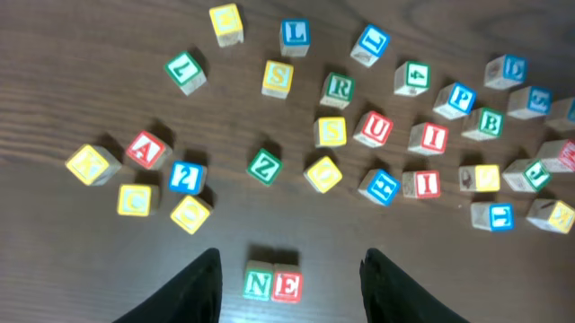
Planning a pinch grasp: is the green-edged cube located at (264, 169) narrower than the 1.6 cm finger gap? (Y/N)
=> N
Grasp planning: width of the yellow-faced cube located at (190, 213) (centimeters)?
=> My estimate is 3.0 cm.
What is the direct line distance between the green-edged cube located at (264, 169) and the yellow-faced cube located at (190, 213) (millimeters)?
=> Estimated: 89 mm.
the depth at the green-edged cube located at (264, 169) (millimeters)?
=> Roughly 311 mm.
